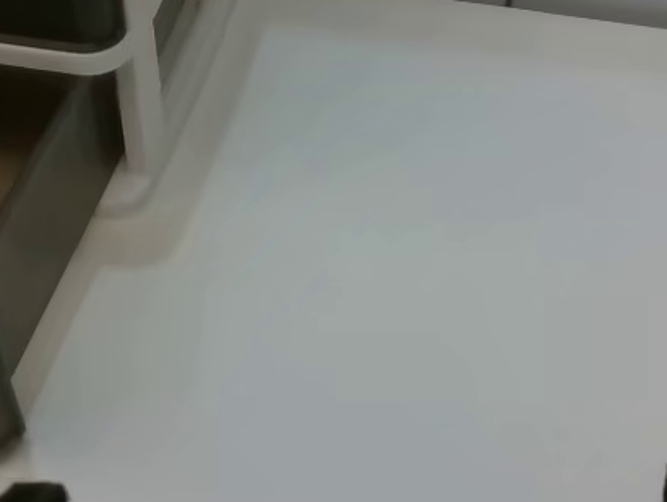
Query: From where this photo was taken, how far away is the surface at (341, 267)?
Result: 48.5 centimeters
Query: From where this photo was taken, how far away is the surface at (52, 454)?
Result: 40.8 centimeters
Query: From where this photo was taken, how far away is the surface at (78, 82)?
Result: 43.5 centimeters
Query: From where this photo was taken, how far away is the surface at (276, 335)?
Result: 45.5 centimeters
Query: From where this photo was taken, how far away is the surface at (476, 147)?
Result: 55.2 centimeters
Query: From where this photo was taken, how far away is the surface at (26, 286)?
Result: 41.8 centimeters
